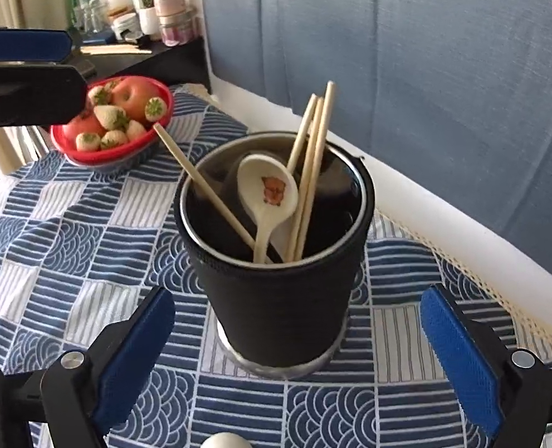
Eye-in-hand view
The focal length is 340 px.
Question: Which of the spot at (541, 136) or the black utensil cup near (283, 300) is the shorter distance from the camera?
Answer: The black utensil cup near (283, 300) is the nearer one.

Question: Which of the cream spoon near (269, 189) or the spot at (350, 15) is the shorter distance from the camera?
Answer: The cream spoon near (269, 189) is the nearer one.

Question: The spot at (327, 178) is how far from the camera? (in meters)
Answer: 0.210 meters or so.

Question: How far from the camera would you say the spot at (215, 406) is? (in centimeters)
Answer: Somewhere near 25.1 centimeters.

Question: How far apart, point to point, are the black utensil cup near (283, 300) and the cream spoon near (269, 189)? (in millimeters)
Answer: I'd say 77 millimeters.

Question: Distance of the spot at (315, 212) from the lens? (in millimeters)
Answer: I'd say 230 millimeters.

